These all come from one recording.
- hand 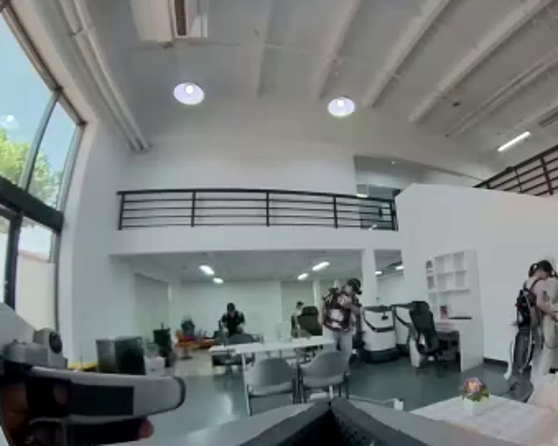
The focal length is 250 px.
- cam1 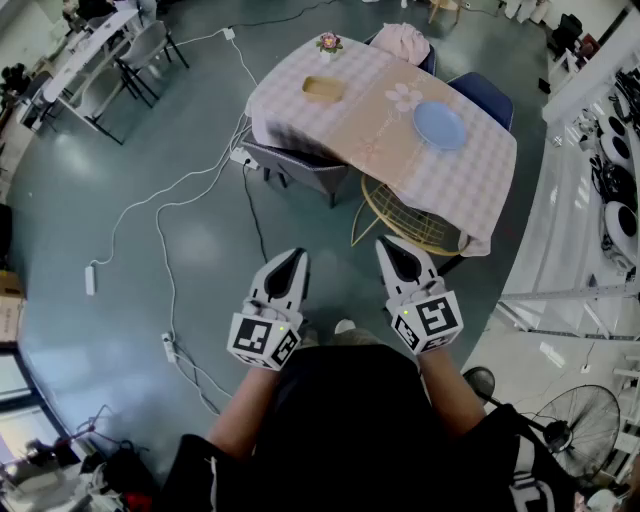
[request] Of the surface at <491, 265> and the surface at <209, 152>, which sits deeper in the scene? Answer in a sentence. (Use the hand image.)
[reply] The surface at <209, 152> is deeper.
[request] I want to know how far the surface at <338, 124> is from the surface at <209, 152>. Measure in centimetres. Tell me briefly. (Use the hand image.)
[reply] roughly 319 centimeters
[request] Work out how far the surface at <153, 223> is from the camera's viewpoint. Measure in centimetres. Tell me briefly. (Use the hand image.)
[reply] Somewhere near 503 centimeters.
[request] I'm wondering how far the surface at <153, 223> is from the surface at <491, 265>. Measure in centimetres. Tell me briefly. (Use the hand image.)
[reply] Looks like 609 centimeters.
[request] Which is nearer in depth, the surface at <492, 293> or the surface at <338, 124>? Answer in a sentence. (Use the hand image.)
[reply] Pretty sure it's the surface at <492, 293>.
